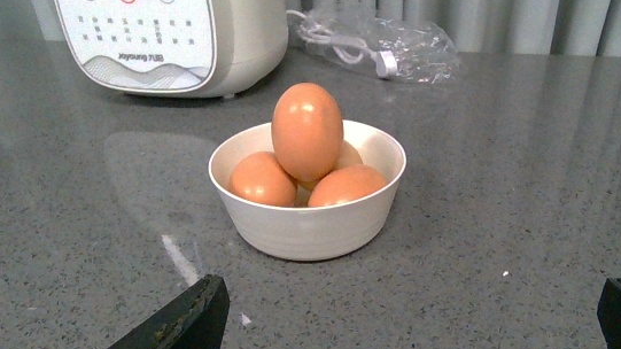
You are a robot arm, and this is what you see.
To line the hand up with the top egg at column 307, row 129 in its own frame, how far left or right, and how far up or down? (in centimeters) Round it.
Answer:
Aligning the claw with the top egg at column 307, row 129 in gripper coordinates takes 4cm to the left and 3cm down.
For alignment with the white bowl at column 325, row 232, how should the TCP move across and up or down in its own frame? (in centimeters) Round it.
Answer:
Move the gripper 3cm to the left and 8cm down.
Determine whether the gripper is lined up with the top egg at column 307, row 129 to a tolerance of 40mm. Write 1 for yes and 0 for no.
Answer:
0
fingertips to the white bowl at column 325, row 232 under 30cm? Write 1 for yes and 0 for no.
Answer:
1
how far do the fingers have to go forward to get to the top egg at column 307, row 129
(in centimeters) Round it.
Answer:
Around 17cm to go.
